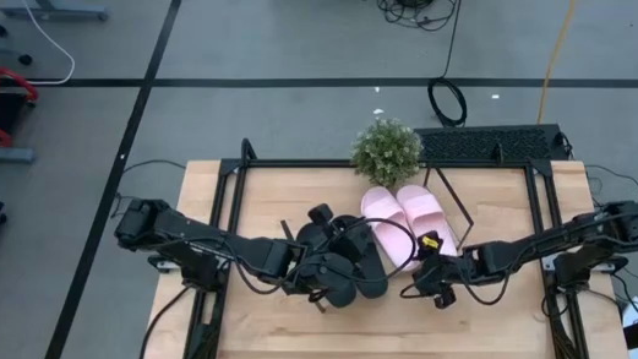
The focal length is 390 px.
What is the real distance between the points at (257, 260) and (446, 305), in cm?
46.0
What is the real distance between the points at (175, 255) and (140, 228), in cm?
13.3
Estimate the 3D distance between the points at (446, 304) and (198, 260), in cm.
57.6
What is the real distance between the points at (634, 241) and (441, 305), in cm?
41.2
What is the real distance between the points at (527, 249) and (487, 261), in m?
0.078
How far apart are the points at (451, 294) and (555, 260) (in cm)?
26.3
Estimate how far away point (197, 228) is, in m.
0.654
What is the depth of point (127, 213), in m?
0.679
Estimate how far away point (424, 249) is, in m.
0.889
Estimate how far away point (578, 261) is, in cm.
85.5
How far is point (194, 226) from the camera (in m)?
0.654
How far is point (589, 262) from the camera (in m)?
0.814
